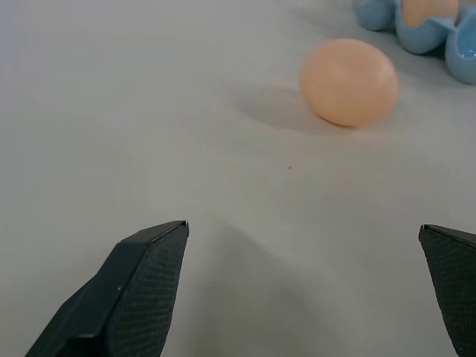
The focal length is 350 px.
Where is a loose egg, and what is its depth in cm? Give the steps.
Position in the image: (347, 80)
Opposite edges: (300, 83), (398, 83)
Apparent size = 398 - 300 = 98 px
Actual size: about 5.0 cm
Distance from the camera = focal length * actual size / apparent size = 350 * 5.0 / 98 = 17.9 cm
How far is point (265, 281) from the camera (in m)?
0.113
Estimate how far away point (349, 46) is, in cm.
16.9
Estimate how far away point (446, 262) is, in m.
0.088
